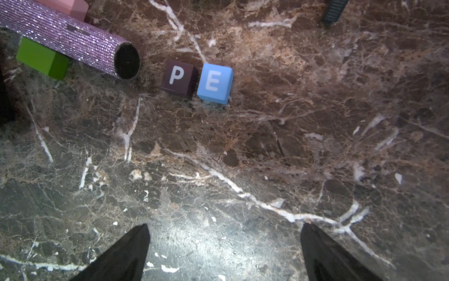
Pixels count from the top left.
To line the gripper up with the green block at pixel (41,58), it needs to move 21 centimetres left.
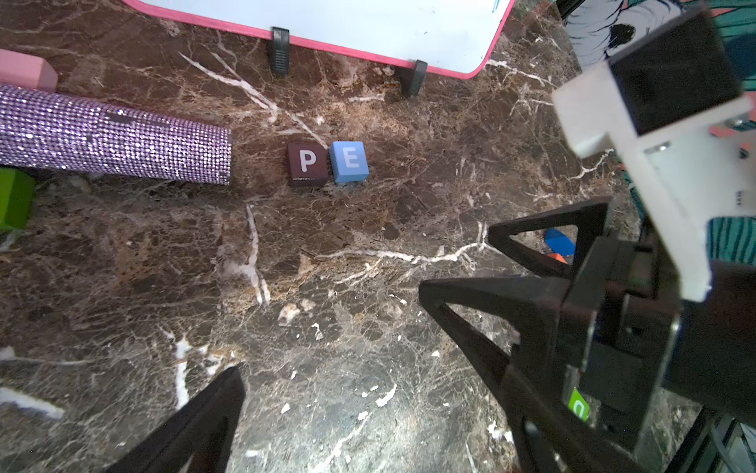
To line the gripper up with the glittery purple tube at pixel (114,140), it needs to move 14 centimetres left.
